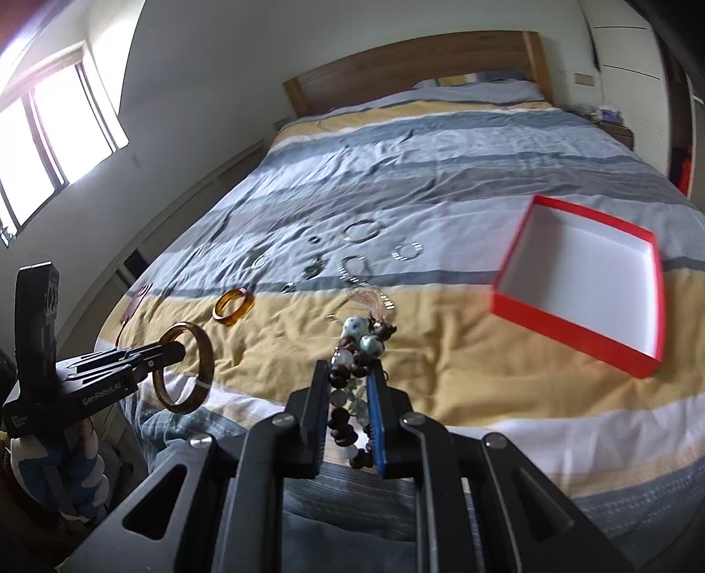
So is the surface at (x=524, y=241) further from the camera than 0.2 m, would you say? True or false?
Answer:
True.
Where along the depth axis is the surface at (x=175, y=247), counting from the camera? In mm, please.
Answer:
820 mm.
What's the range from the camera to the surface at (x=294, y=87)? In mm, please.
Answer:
1545 mm.
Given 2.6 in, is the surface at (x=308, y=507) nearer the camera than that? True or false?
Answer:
False.
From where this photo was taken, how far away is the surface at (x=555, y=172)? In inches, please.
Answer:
15.9 in.
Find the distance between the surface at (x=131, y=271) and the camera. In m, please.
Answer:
1.160 m.
